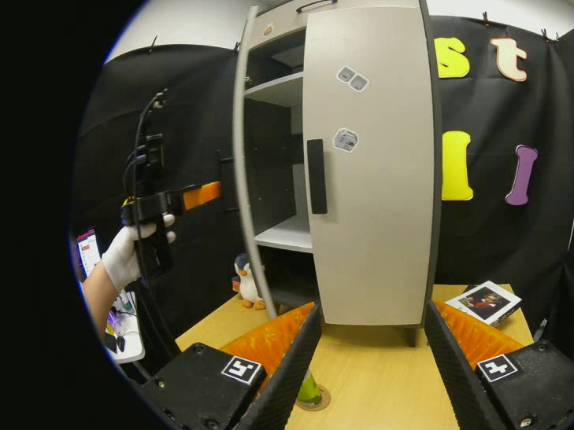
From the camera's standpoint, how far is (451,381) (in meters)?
0.060

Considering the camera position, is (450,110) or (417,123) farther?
(450,110)

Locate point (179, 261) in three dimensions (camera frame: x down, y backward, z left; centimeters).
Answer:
(26.0, -115.3, 60.9)

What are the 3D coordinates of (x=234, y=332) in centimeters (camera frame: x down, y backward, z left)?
(47.3, -76.3, 23.7)

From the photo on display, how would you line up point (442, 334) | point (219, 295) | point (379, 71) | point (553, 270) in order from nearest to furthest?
point (442, 334) → point (379, 71) → point (553, 270) → point (219, 295)

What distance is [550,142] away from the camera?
0.466m

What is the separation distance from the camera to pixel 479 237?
0.778 meters

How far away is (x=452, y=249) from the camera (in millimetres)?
860

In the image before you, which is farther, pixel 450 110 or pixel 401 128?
pixel 450 110

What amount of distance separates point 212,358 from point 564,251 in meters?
1.399

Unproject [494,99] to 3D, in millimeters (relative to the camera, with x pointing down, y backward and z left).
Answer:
(-590, -572, -783)

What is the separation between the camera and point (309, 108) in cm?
42.9

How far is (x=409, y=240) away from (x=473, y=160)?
0.648 meters

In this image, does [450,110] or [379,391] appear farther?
[450,110]

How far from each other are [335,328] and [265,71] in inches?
38.61

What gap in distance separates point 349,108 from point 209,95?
1075 mm

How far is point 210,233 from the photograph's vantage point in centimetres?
128.5

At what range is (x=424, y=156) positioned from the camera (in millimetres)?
369

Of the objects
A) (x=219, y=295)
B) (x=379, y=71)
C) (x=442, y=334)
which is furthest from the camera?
(x=219, y=295)

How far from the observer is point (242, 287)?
900 mm

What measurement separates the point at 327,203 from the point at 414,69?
0.359 m

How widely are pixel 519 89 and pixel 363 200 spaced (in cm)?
99.7

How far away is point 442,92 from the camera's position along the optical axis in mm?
695
